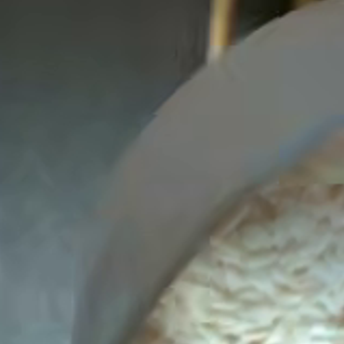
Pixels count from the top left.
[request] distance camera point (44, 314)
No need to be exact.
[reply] about 24cm
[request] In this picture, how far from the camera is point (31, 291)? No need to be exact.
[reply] about 24cm
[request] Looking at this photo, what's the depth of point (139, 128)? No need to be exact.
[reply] about 22cm
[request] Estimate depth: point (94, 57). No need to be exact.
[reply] about 22cm
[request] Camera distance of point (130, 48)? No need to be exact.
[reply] about 22cm
